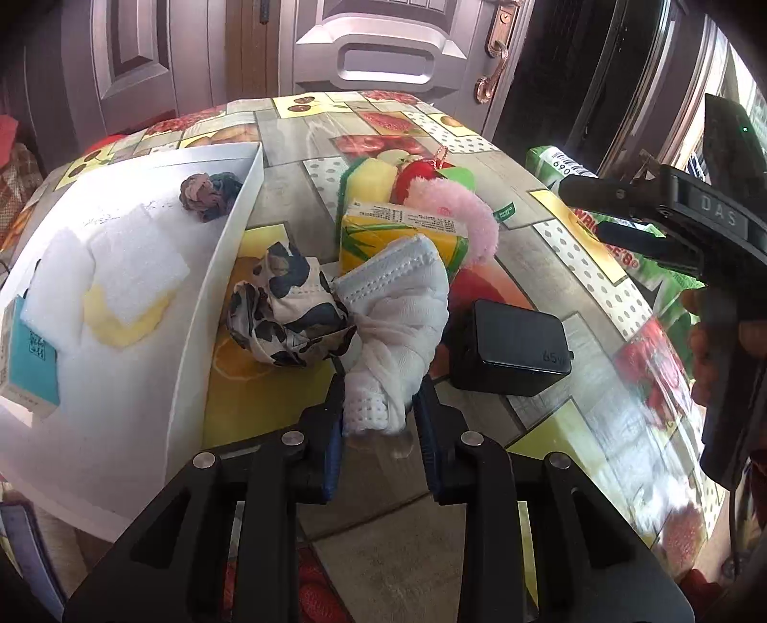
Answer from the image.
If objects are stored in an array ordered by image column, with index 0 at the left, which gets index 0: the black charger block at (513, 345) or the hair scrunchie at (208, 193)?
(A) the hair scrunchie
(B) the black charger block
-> A
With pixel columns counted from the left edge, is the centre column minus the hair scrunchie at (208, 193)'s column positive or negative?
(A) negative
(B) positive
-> B
